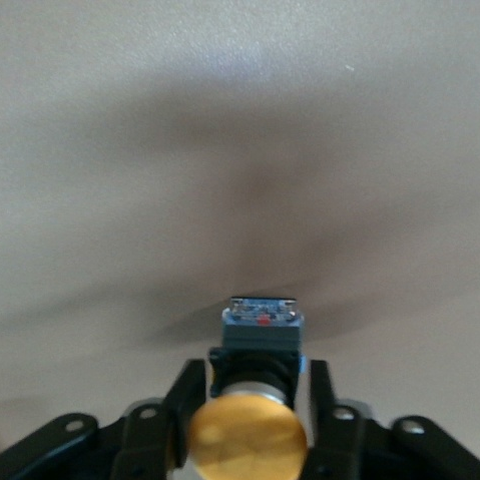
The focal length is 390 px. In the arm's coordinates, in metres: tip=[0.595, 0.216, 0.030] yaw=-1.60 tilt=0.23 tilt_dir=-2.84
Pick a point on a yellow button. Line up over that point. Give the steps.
Yellow button: at (246, 436)
Spot straight below the gripper: (259, 383)
Error right in the picture ≈ -0.004 m
Error up in the picture ≈ 0.014 m, ignoring height (the point only appears below the landing spot because of the viewpoint)
Picture right, in the arm's axes = (cos(yaw), sin(yaw)) = (cos(-1.60), sin(-1.60)) = (-0.029, -1.000)
Picture up, in the arm's axes = (-sin(yaw), cos(yaw)) = (1.000, -0.029)
Move = error right × picture right + error up × picture up = -0.004 × (-0.029, -1.000) + 0.014 × (1.000, -0.029) = (0.014, 0.004) m
New position = tip + move = (0.595, 0.216) + (0.014, 0.004) = (0.609, 0.220) m
Length of the move = √(0.014² + 0.004²) = 0.015 m
Lined up to begin with (within 0.02 m)? 0.015 < 0.02, so yes
